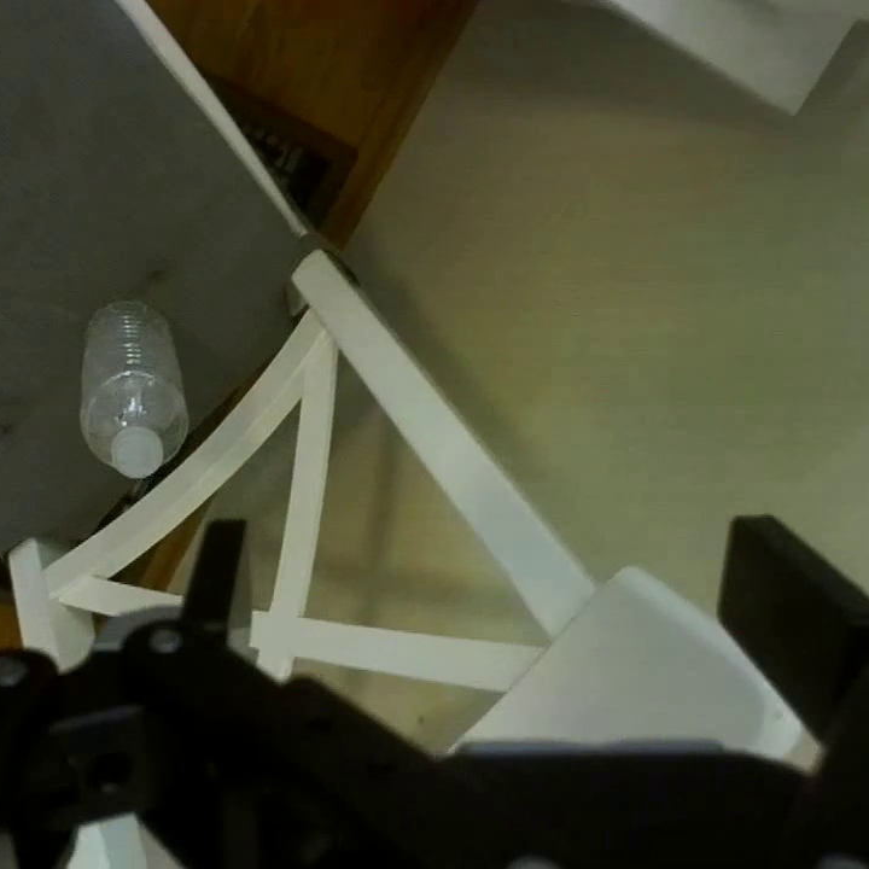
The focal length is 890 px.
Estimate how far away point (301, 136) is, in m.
1.102
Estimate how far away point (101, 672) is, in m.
0.116
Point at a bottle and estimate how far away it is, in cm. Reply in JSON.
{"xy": [134, 400], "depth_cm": 51.0}
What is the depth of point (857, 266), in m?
0.514
